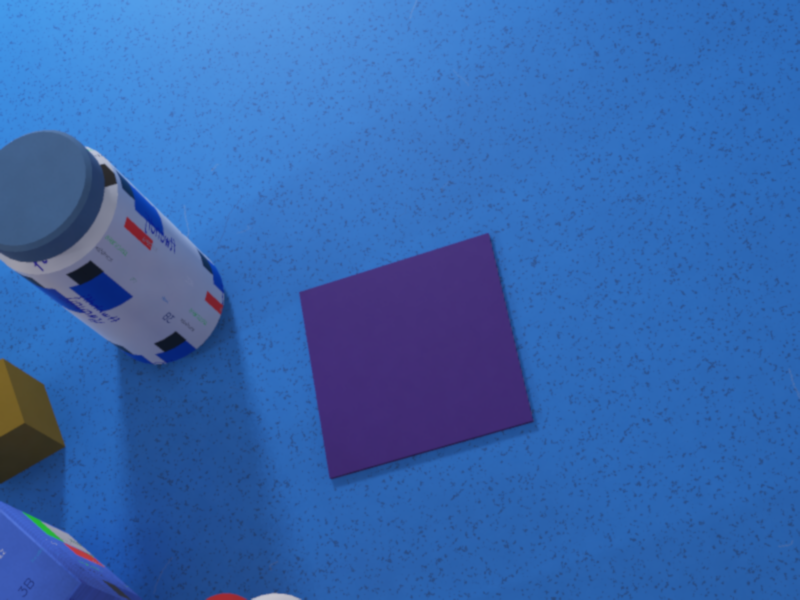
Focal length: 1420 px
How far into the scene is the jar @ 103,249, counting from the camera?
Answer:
24.3 inches.
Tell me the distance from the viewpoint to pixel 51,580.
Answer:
23.7 inches.
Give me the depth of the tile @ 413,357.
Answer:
26.5 inches.
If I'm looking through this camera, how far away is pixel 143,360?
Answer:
28.0 inches.
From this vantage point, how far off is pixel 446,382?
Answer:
26.1 inches.
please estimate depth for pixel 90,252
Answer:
24.1 inches.
